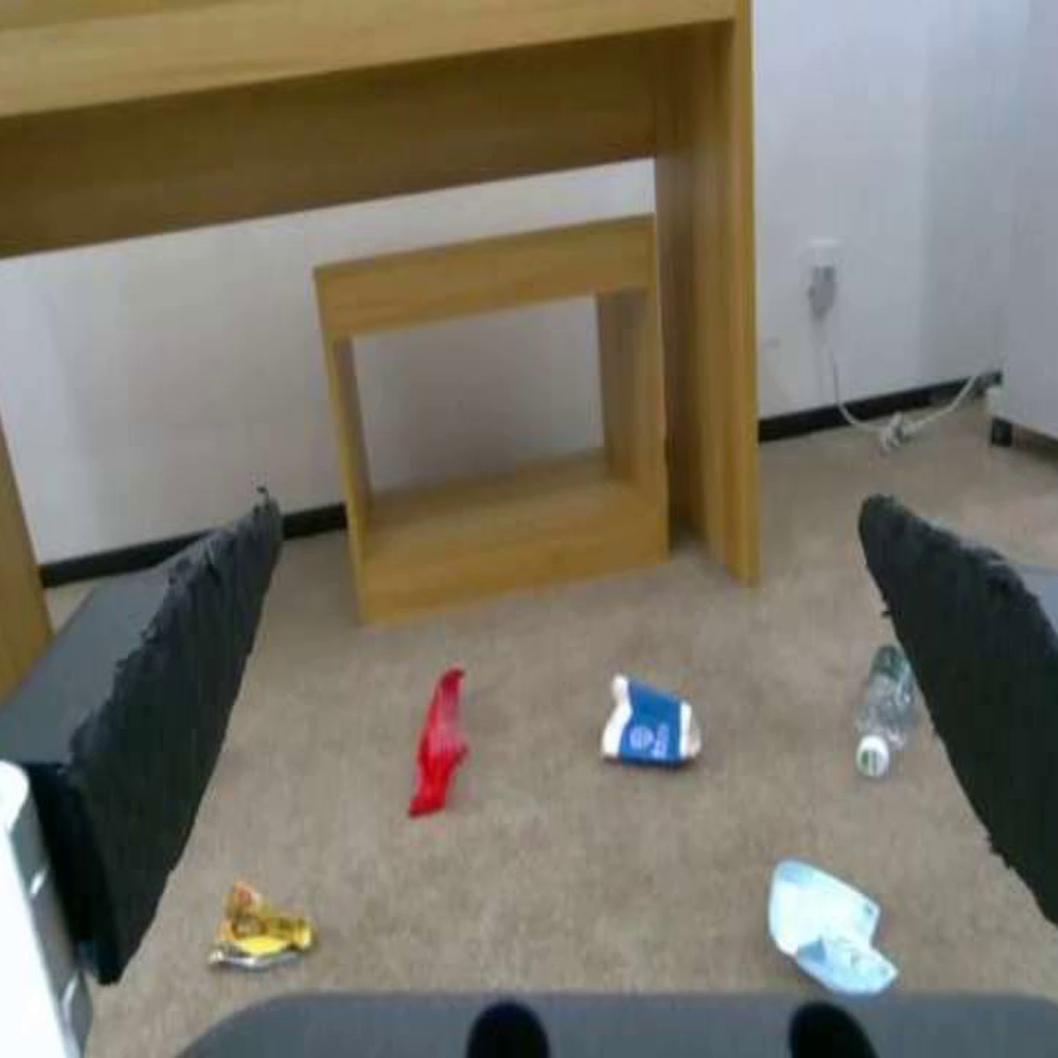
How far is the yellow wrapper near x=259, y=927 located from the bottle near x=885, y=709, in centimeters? Approximately 72.0 centimeters.
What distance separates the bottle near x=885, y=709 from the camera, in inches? Approximately 32.5 inches.
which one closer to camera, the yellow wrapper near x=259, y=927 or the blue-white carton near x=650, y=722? The yellow wrapper.
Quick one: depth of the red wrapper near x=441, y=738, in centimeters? Approximately 91.7 centimeters.
